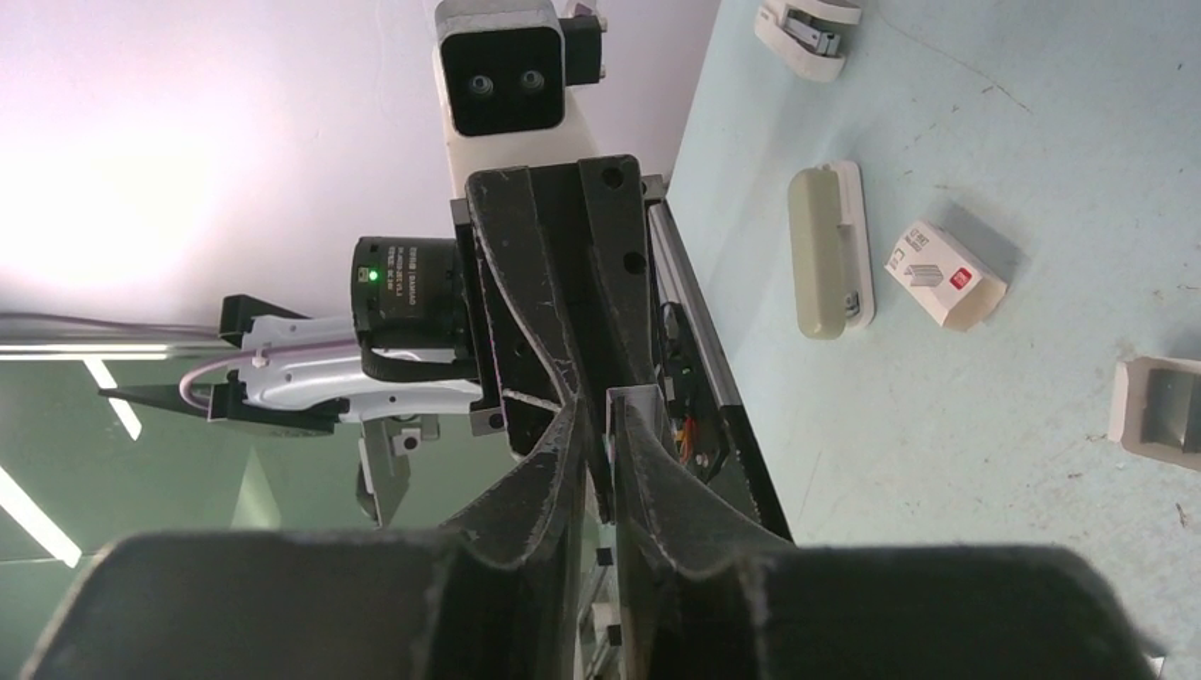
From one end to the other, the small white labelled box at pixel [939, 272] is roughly 5.5 cm.
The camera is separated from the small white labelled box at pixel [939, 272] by 28.6 cm.
